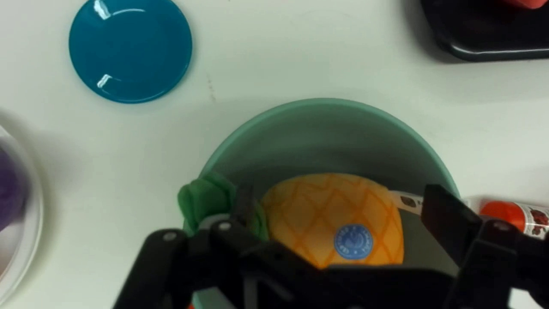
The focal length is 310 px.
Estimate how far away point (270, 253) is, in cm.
9.3
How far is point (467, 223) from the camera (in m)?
0.124
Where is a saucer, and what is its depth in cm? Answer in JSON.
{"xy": [130, 52], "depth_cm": 26.6}
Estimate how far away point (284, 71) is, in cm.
27.9
